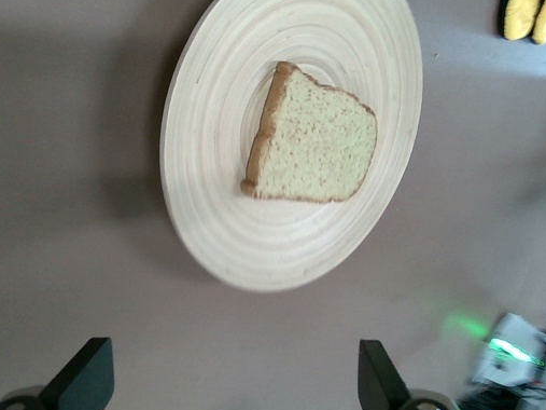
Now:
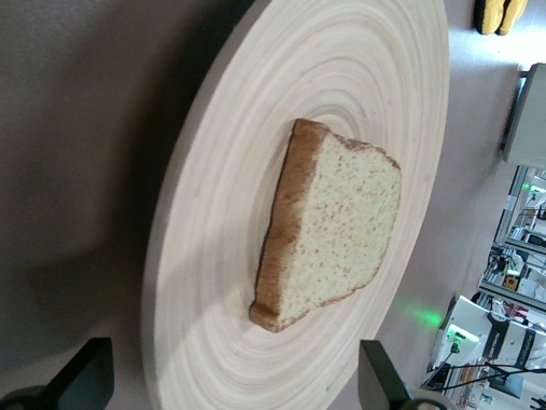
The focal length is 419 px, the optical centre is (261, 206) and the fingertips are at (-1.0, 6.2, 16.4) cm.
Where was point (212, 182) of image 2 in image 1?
[209, 78]
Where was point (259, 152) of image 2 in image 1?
[247, 76]
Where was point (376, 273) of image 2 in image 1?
[353, 195]
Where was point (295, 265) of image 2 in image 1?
[271, 156]
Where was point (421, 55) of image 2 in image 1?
[391, 31]
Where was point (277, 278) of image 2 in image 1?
[257, 161]
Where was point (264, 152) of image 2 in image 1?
[252, 77]
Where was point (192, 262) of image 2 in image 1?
[194, 123]
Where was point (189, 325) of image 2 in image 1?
[192, 162]
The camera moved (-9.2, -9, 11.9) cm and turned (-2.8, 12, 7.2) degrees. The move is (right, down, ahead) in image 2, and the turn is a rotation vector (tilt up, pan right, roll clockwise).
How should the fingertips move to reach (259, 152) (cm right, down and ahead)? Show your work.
Same point in image 1: (247, 76)
Lens distortion: small
With the camera's turn undone = (247, 76) rotated by (2.8, -12, -7.2) degrees = (138, 57)
Parallax in x = 138 - 259 = -121 px
Pixels from centre = 138 - 261 = -123 px
Depth = (focal length * move right - pixels from centre * move ahead) / parallax = (419 * (-9.2) - (-123) * 11.9) / (-121) = (-3854.8 - (-1463.7)) / (-121) = -2391.1 / (-121) = 19.8 cm
Right of the camera = (x - centre x) * depth / focal length = (259 - 261) * 19.8 / 419 = -0.1 cm
Down from the camera = (y - centre y) * depth / focal length = (152 - 206) * 19.8 / 419 = -2.6 cm
From the fingertips = (right, down, depth) - fingertips = (-0.1, -2.6, 19.8) - (-1.0, 6.2, 16.4) = (0.9, -8.8, 3.4) cm
Between the fingers? no
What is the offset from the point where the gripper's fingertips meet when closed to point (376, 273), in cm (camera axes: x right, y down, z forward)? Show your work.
Same point in image 1: (353, 195)
Lens distortion: small
With the camera's turn undone = (353, 195) rotated by (2.8, -12, -7.2) degrees = (261, 169)
Parallax in x = 261 - 376 = -115 px
Pixels from centre = 261 - 261 = 0 px
Depth = (focal length * move right - pixels from centre * move ahead) / parallax = (419 * (-9.2) - 0 * 11.9) / (-115) = (-3854.8 - 0) / (-115) = -3854.8 / (-115) = 33.5 cm
Right of the camera = (x - centre x) * depth / focal length = (376 - 261) * 33.5 / 419 = 9.2 cm
Down from the camera = (y - centre y) * depth / focal length = (273 - 206) * 33.5 / 419 = 5.4 cm
From the fingertips = (right, down, depth) - fingertips = (9.2, 5.4, 33.5) - (-1.0, 6.2, 16.4) = (10.2, -0.8, 17.1) cm
Between the fingers? no
